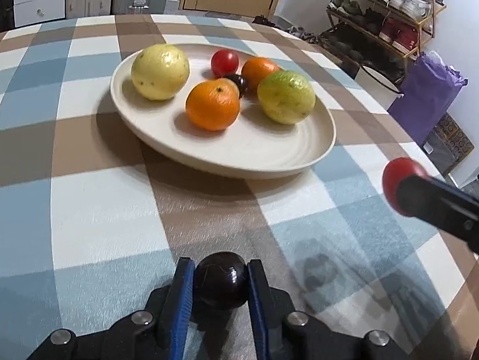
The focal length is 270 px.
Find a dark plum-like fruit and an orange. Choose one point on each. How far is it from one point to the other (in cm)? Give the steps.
Dark plum-like fruit: at (220, 286), depth ~ 10.9 cm
Orange: at (213, 104), depth ~ 17.3 cm
Offset across the image ~ 9.9 cm
Depth offset = 17.3 - 10.9 = 6.4 cm
Total distance = sqrt(offset across the image**2 + depth offset**2) = sqrt(9.9**2 + 6.4**2) = 11.8 cm
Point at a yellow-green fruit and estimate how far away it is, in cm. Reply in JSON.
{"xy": [286, 97], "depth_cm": 19.5}
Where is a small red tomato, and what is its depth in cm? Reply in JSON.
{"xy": [225, 62], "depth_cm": 23.6}
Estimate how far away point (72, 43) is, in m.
0.254
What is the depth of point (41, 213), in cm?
12.5
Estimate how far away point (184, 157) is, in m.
0.147
